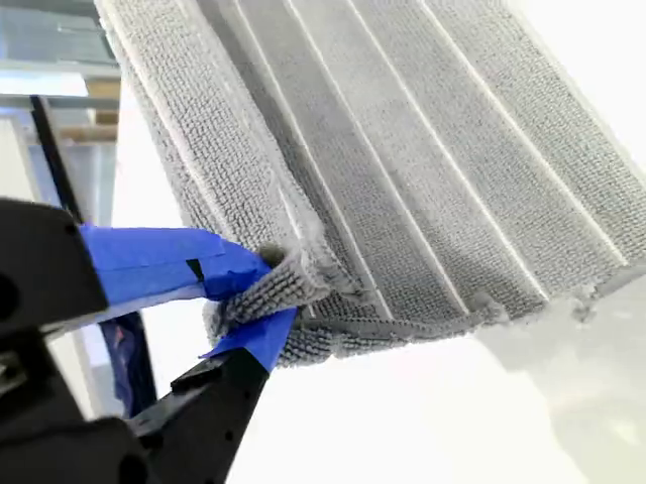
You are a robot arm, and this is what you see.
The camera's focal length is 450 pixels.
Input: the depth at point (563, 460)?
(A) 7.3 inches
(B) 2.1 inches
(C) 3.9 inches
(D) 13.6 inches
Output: (A)
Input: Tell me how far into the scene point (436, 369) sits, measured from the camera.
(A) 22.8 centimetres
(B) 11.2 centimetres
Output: (A)
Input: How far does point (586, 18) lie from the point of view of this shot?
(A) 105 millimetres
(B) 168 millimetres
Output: (B)
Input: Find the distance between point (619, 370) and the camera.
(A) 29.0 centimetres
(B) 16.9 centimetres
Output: (B)
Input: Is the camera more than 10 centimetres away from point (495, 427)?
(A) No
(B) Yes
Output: (B)
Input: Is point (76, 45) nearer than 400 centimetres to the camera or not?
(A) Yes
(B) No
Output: (A)
